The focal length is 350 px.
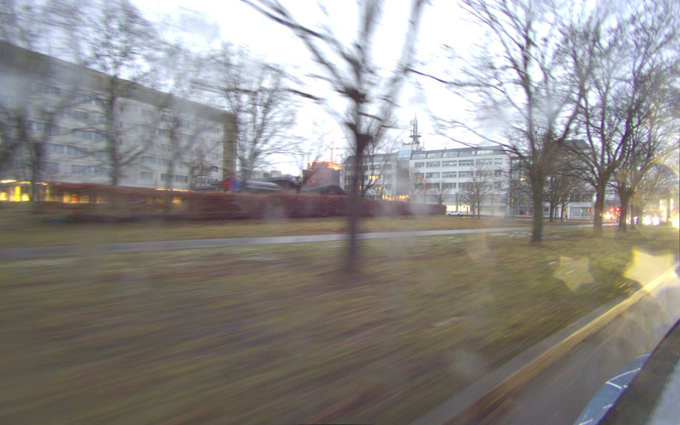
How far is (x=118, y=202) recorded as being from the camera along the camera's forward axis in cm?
1762

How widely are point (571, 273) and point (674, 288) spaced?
6.02 ft

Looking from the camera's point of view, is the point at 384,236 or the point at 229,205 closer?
the point at 384,236

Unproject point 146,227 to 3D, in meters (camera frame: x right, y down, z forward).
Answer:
(-9.05, 0.88, 16.80)

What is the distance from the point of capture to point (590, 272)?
7863mm

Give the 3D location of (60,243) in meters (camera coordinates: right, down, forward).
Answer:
(-8.01, 0.98, 10.25)

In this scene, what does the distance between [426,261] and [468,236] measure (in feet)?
30.6

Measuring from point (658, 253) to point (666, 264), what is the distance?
3529 mm

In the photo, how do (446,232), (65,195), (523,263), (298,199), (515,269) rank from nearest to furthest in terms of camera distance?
1. (515,269)
2. (523,263)
3. (65,195)
4. (446,232)
5. (298,199)

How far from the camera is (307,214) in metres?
30.5

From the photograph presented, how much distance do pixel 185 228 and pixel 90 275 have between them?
9.64 meters

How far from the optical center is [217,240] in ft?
40.3

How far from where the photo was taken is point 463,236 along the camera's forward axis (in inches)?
682

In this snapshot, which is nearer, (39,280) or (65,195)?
(39,280)

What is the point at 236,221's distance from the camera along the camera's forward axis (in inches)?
915

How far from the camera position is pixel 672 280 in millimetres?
7975

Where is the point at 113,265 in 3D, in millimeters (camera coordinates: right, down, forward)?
(-4519, 1126, 7167)

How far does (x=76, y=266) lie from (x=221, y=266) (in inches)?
110

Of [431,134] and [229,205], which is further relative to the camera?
[229,205]

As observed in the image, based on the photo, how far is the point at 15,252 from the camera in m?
8.48

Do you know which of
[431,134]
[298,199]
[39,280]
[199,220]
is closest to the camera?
[39,280]

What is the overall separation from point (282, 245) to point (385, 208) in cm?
3427

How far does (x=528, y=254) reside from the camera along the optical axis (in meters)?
10.7
